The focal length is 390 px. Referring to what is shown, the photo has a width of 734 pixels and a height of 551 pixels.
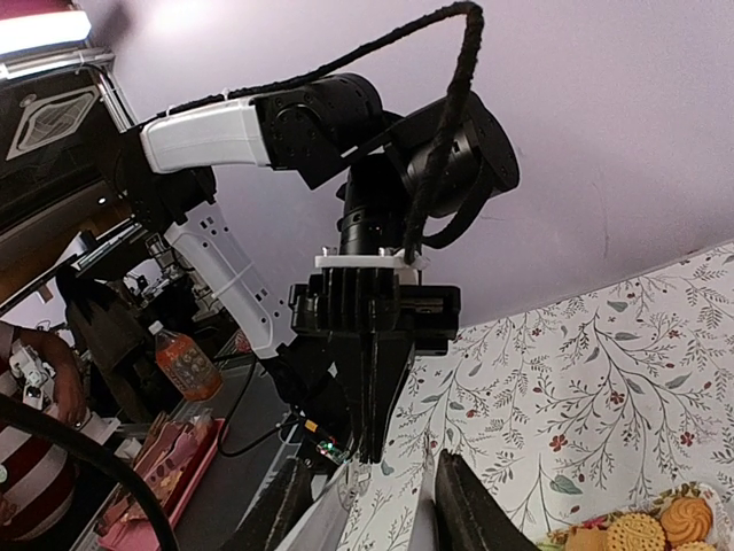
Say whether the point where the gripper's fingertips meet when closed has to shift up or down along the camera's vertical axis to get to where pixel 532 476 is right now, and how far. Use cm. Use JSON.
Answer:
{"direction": "down", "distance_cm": 13.5}

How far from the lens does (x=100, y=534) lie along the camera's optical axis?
1.442ft

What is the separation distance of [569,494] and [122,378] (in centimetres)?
306.1

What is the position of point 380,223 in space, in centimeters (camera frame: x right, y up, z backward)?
(0.8, 3.2, -24.8)

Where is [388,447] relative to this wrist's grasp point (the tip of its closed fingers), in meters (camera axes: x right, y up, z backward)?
(0.022, -0.155, -0.343)

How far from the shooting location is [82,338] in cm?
237.3

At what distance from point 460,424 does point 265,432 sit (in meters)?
0.33

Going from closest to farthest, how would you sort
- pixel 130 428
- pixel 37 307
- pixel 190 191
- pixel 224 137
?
pixel 224 137, pixel 190 191, pixel 130 428, pixel 37 307

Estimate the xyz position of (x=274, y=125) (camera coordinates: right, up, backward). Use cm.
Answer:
(-6.4, 10.0, -24.8)

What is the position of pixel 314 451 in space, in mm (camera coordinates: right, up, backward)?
(-69, -228, -463)

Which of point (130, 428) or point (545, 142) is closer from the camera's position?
point (545, 142)

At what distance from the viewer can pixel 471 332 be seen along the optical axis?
0.55m

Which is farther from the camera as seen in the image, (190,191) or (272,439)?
(272,439)

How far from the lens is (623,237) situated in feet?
1.63

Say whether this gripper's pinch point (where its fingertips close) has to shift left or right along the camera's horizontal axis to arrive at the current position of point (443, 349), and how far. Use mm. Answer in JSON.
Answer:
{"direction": "right", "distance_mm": 48}

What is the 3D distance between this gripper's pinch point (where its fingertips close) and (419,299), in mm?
136

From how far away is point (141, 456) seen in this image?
562 millimetres

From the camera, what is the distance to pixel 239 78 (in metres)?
0.55

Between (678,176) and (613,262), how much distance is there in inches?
6.64

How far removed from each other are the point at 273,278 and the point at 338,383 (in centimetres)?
29.9

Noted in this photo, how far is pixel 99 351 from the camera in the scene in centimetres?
235.5

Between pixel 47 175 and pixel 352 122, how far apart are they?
4.98 m

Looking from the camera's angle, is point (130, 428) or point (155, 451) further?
point (130, 428)

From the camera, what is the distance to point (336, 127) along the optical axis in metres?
0.23

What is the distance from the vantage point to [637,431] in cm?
27.9

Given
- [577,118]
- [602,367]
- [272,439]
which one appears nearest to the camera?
[602,367]

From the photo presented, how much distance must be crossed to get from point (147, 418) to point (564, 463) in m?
3.15
